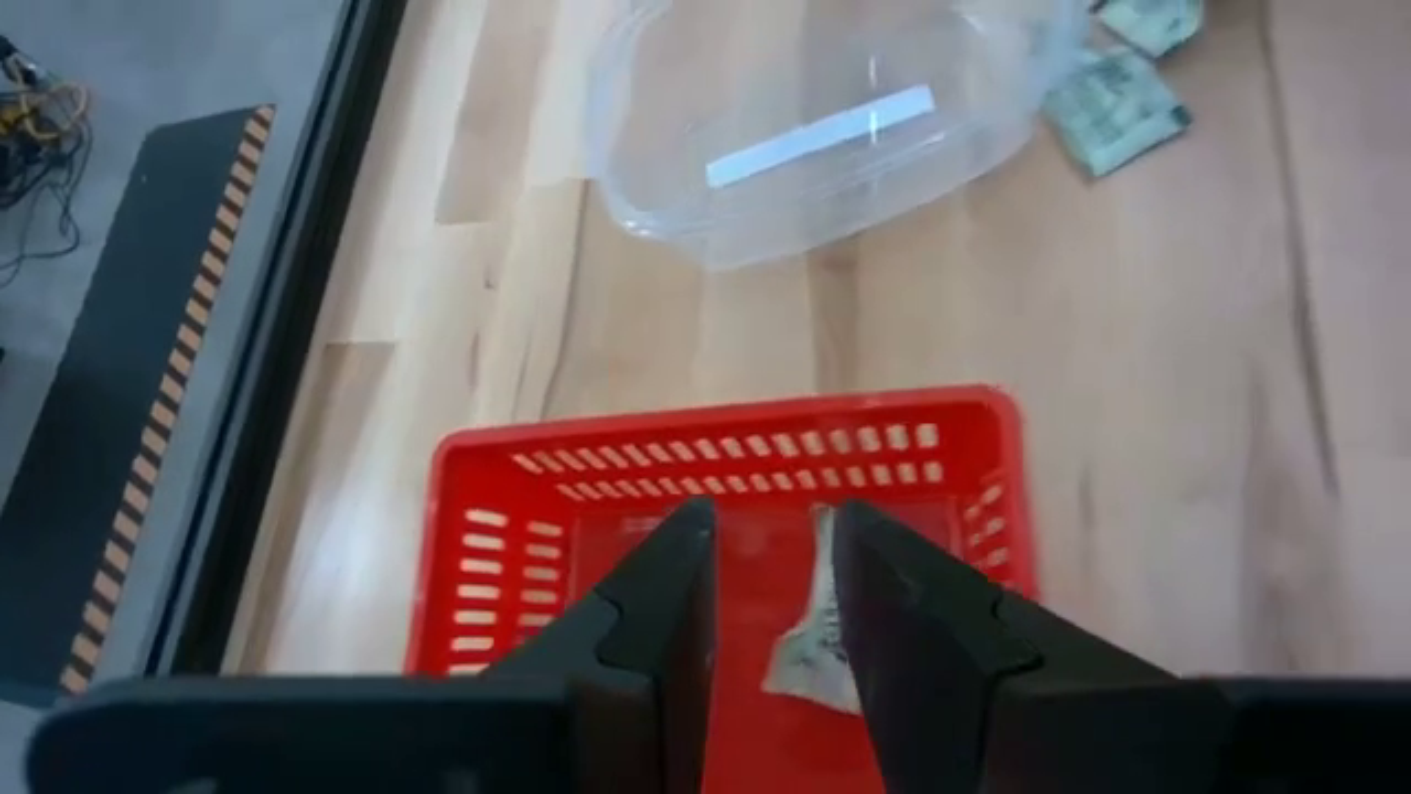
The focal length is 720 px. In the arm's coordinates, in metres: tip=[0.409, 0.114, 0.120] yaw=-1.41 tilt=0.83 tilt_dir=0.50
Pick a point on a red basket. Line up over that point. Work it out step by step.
Red basket: pixel (574, 499)
Going straight down, the gripper lands at: (879, 619)
Gap right in the image ≈ -0.087 m
Gap up in the image ≈ 0.037 m
Image right, in the arm's axes = (cos(yaw), sin(yaw)) = (cos(-1.41), sin(-1.41)) = (0.160, -0.987)
Image up, in the arm's axes = (-sin(yaw), cos(yaw)) = (0.987, 0.160)
Move = gap right · image right + gap up · image up = -0.087 · (0.160, -0.987) + 0.037 · (0.987, 0.160) = (0.023, 0.092) m
Target = tip + move = (0.409, 0.114) + (0.023, 0.092) = (0.432, 0.206) m
Length of the move = √(0.023² + 0.092²) = 0.095 m
Already lined up (within 0.02 m)? 0.095 ≥ 0.02, so no
